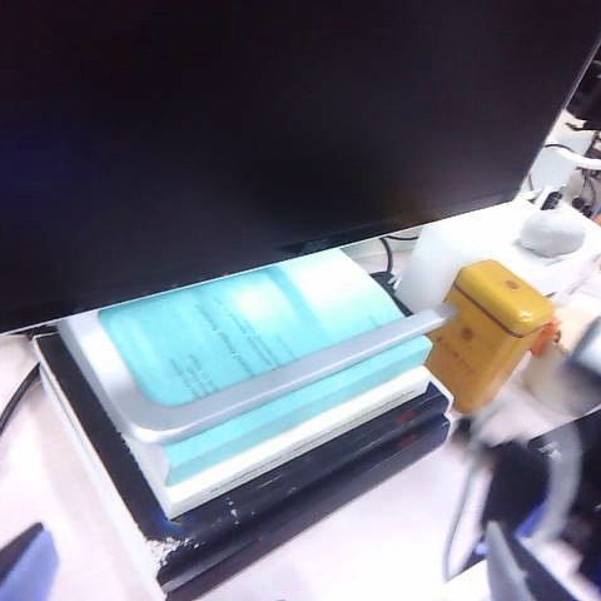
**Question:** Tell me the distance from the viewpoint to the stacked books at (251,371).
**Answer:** 412 mm.

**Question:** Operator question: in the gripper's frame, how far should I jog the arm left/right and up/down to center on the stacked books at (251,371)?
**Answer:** Left by 45 mm; down by 164 mm.

